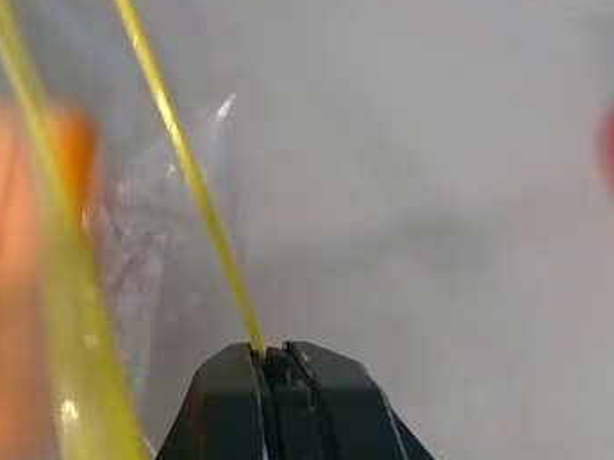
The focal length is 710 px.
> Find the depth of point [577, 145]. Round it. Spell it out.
thirty-six centimetres
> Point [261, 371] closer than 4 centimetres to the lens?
no
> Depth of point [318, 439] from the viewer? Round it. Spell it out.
seven centimetres
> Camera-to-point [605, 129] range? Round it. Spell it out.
thirty-eight centimetres
